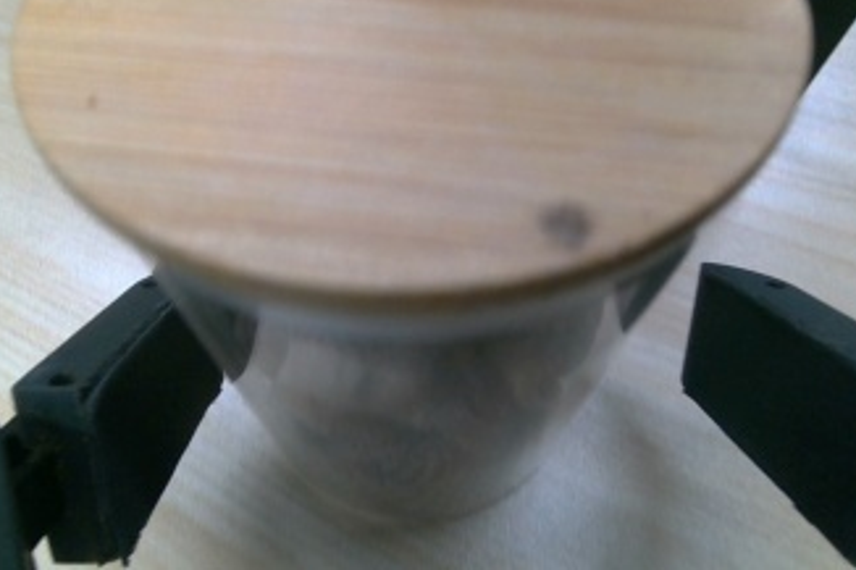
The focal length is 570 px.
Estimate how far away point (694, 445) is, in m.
0.109
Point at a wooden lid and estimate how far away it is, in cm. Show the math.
Position in the image: (395, 124)
Edge pixels: (30, 124), (783, 124)
Apparent span = 783 - 30 = 753 px
Real span ≈ 5.5 cm
Distance from the camera = focal length * real span / apparent span = 570 * 5.5 / 753 = 4.2 cm
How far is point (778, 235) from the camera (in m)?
0.137
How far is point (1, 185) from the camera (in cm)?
15.4
